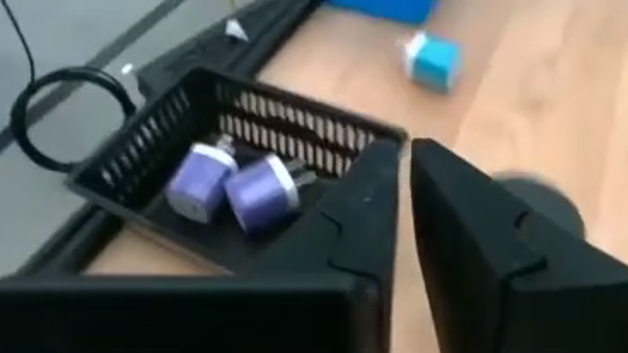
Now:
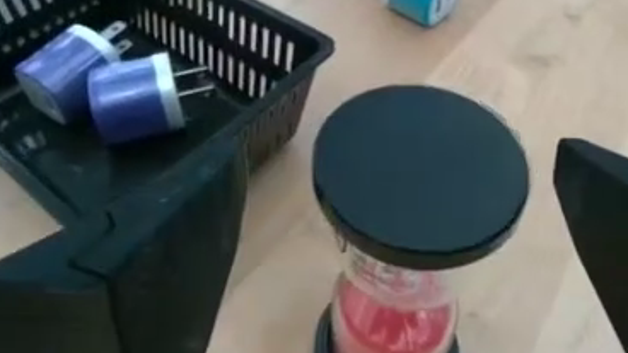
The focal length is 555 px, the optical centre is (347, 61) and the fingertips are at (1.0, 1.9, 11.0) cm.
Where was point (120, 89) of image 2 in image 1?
[254, 191]
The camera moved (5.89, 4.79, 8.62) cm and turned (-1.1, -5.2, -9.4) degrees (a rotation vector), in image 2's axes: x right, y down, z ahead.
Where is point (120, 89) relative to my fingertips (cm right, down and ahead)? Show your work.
Same point in image 1: (254, 191)
Lens distortion: small
With the camera's turn undone = (254, 191) rotated by (1.1, 5.2, 9.4) degrees = (286, 166)
Disparity in x = 286 - 120 = 166 px
Pixels from centre = 286 - 347 = -61 px
Depth = (focal length * move right - pixels from centre * move ahead) / disparity = (555 * 5.89 - (-61) * 8.62) / 166 = (3268.95 - (-525.82)) / 166 = 3794.77 / 166 = 22.9 cm
Right of the camera = (x - centre x) * depth / focal length = (120 - 347) * 22.9 / 555 = -9.4 cm
Down from the camera = (y - centre y) * depth / focal length = (89 - 61) * 22.9 / 555 = 1.2 cm
Offset = (right, down, depth) - fingertips = (-9.4, 1.2, 22.9) - (1.0, 1.9, 11.0) = (-10.4, -0.7, 11.9) cm
Between the fingers? no
